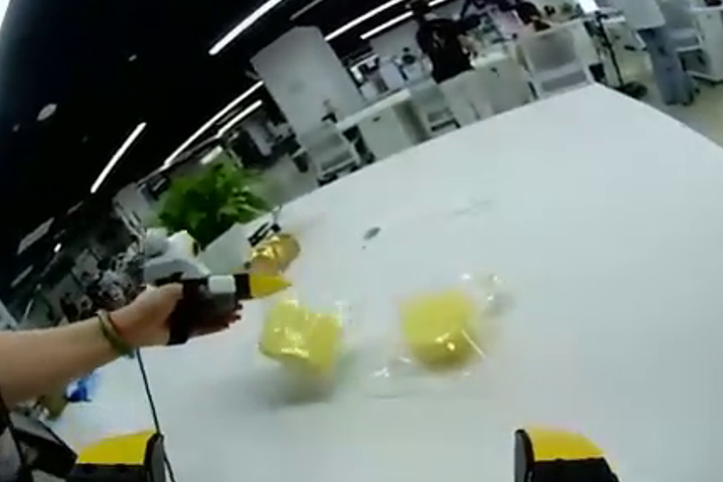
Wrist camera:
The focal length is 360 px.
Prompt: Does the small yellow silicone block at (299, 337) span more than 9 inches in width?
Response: no

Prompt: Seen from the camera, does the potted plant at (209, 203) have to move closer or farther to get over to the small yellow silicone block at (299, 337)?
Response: closer

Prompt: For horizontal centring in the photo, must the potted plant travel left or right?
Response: right

